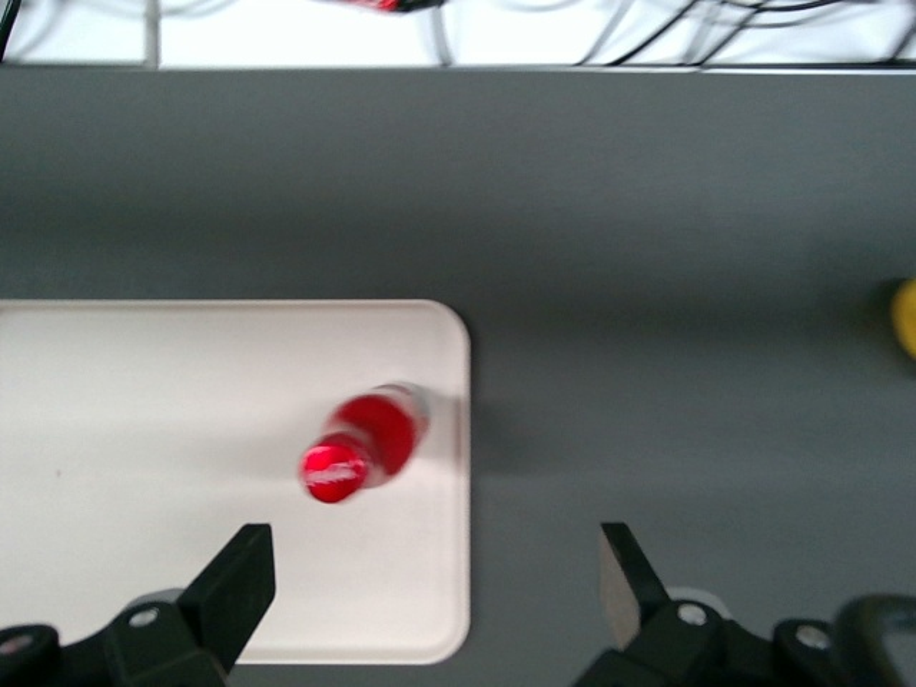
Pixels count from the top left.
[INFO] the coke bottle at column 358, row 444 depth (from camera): 26 centimeters
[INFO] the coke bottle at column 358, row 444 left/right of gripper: left
